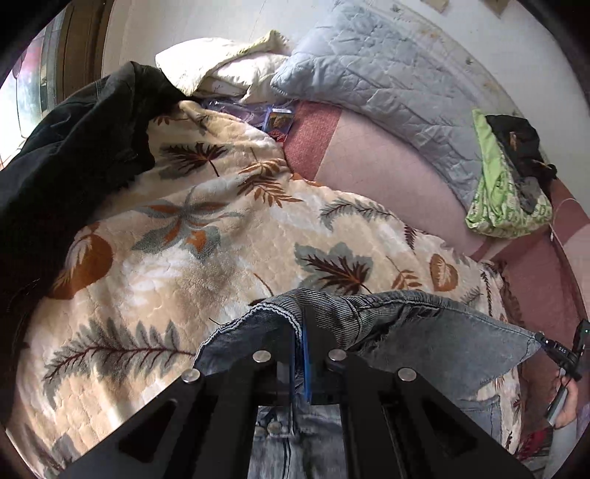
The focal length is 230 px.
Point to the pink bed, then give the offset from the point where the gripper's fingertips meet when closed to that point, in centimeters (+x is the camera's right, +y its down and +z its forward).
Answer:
(387, 174), offset (22.7, -22.7, 36.2)

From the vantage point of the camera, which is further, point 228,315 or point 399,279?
point 399,279

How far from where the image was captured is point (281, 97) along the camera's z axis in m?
0.410

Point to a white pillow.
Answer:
[221, 62]

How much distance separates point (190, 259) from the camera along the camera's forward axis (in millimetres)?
247

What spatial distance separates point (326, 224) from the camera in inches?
16.31

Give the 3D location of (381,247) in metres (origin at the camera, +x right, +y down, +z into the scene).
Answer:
(0.176, -0.011, 0.430)

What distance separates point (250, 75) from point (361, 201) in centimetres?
38.6

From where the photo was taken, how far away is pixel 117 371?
0.154 metres

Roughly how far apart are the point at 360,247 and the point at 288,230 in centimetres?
14.2

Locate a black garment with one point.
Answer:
[74,147]

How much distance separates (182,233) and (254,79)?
350 mm

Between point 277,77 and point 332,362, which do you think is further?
point 277,77

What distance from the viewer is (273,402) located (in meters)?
0.063

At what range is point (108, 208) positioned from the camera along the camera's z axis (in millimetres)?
238

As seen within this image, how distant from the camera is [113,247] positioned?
0.699ft

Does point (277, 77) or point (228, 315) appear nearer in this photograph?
point (228, 315)

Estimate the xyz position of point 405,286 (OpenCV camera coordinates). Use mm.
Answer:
(209, 62, 388)

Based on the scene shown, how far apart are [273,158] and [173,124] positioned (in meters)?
0.251

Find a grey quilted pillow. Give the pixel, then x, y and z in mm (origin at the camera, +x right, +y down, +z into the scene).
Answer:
(387, 84), at (198, -355, 349)

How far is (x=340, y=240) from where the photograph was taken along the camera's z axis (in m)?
0.402
